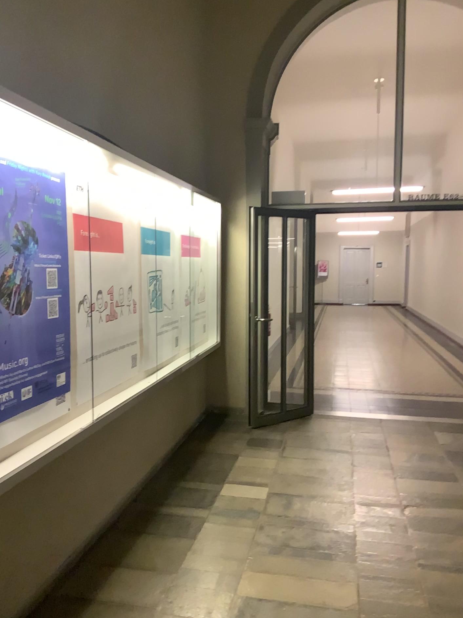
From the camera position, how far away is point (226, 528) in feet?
10.2

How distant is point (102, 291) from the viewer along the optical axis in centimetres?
293

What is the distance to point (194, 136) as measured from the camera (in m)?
4.53

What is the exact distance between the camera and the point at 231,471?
3.91 metres

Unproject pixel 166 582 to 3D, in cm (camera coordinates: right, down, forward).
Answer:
(-32, 134, 259)

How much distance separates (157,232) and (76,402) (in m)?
1.49

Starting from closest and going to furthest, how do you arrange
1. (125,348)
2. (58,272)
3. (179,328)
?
1. (58,272)
2. (125,348)
3. (179,328)

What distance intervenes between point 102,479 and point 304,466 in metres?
1.63

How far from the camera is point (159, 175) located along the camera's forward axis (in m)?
3.51

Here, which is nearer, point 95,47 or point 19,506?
point 19,506

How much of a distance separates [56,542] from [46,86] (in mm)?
2166

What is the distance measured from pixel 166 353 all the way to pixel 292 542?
5.47 ft

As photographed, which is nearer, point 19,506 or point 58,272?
point 19,506

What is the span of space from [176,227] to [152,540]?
224cm

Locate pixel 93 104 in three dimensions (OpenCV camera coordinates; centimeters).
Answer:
(-75, -111, 283)

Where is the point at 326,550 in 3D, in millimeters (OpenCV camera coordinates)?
(520, 1313, 2866)

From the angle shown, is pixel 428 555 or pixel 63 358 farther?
pixel 428 555

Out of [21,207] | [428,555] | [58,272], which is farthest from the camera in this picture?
[428,555]

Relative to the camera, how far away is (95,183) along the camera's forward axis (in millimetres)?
2776

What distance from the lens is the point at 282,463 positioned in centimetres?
406

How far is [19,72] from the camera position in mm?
2168

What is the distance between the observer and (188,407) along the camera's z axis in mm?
4683

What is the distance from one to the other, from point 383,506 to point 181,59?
3668mm
